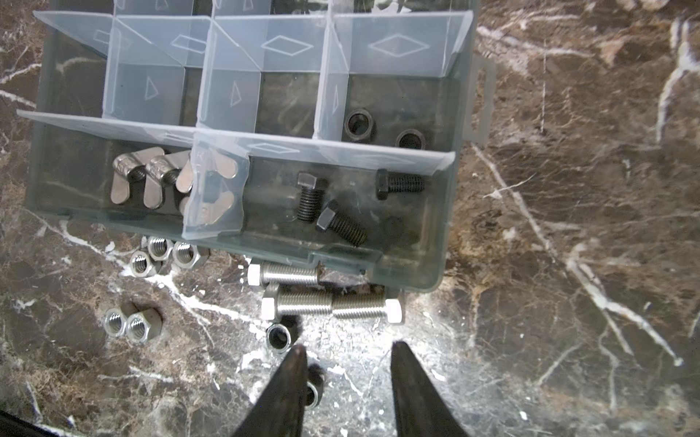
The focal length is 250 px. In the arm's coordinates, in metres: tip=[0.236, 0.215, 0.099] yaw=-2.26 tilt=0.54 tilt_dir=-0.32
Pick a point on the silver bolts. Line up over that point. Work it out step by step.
Silver bolts: at (299, 302)
Going straight down, the gripper lands at: (371, 299)
Offset right in the image ~ -0.052 m
Offset up in the image ~ -0.005 m
Image right, in the arm's axes = (cos(yaw), sin(yaw)) = (cos(-2.26), sin(-2.26)) = (-0.636, -0.772)
Image up, in the arm's axes = (-sin(yaw), cos(yaw)) = (0.772, -0.636)
Move = offset right * image right + offset up * image up = -0.052 * (-0.636, -0.772) + (-0.005) * (0.772, -0.636) = (0.029, 0.043) m
Target = tip + move = (0.236, 0.215) + (0.029, 0.043) = (0.265, 0.258) m
Length of the move = sqrt(0.029**2 + 0.043**2) = 0.052 m
Already lined up (within 0.02 m)? 0.052 >= 0.02, so no
